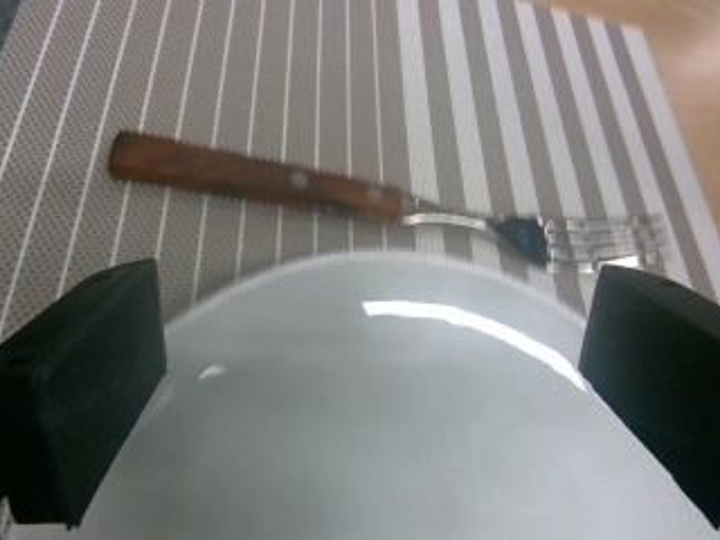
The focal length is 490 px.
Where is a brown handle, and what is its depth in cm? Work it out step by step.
Position in the image: (154, 160)
Edges: (110, 152), (398, 202)
Size in pixels = sqrt((398 - 110)**2 + (202 - 152)**2) = 292 px
Physical size ~ 10.1 cm
Distance from the camera = focal length * physical size / size in pixels = 490 * 10.1 / 292 = 16.9 cm
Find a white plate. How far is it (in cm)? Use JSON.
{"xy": [376, 410], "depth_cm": 14.8}
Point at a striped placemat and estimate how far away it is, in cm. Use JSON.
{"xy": [484, 102], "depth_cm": 21.8}
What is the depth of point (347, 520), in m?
0.134
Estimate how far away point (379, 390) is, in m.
0.150
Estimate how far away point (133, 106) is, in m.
0.178
